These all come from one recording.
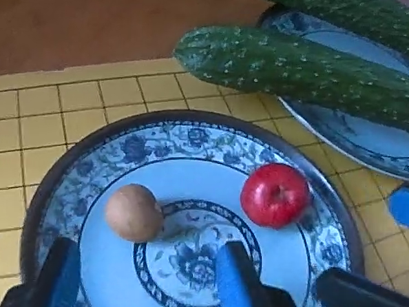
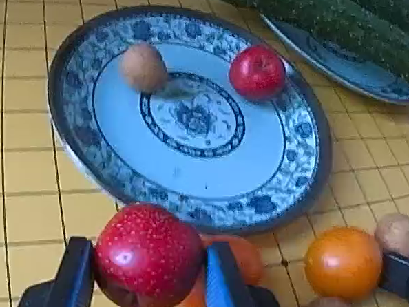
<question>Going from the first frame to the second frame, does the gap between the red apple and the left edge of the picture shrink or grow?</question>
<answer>shrink</answer>
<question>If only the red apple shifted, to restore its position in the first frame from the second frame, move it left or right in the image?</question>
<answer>right</answer>
